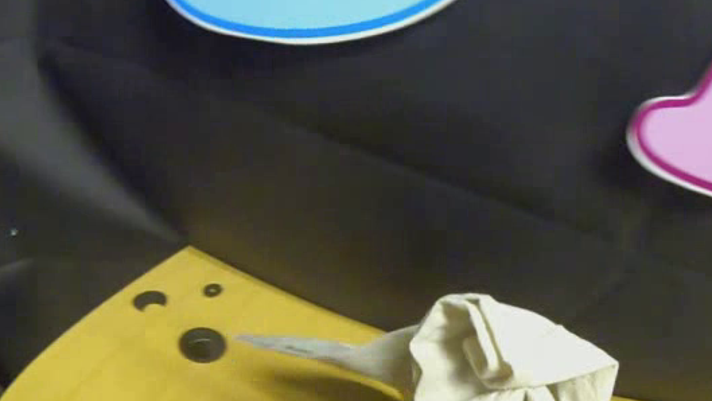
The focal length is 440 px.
(1) What's the range from the camera to the surface at x=549, y=59?
Solution: Approximately 21.4cm.
(2) am i right that the surface at x=481, y=119 is further from camera than the surface at x=448, y=291
Yes or no?
Solution: no
(3) How far is the surface at x=681, y=69 from me, looking through this camera?
Solution: Depth: 17.8cm.
(4) Say which is nearer to the lens: the surface at x=657, y=166 or the surface at x=551, y=277.
Solution: The surface at x=657, y=166 is nearer the lens.
(5) Judge whether the surface at x=198, y=303 lies more than 90cm away from the camera. Yes or no?
Solution: no
